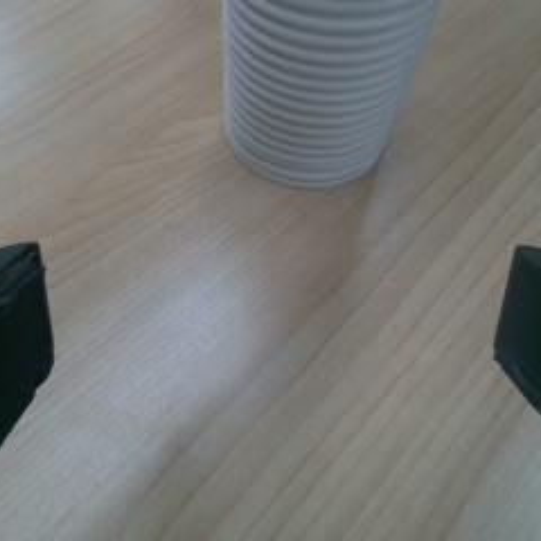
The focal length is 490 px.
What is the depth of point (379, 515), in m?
0.15
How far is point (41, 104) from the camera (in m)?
0.22
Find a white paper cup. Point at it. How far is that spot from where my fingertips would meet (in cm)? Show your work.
Where the fingertips would meet: pixel (285, 303), depth ~ 11.4 cm
White paper cup: pixel (321, 55), depth ~ 14.7 cm
Forward = object depth - fingertip depth = 14.7 - 11.4 = 3.3 cm
Right of the fingertips ~ 1.4 cm
Down from the fingertips ~ -7.2 cm
Total distance = sqrt(forward**2 + right**2 + down**2) = sqrt(3.3**2 + 1.4**2 + (-7.2)**2) = 8.0 cm
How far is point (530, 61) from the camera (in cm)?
24.2
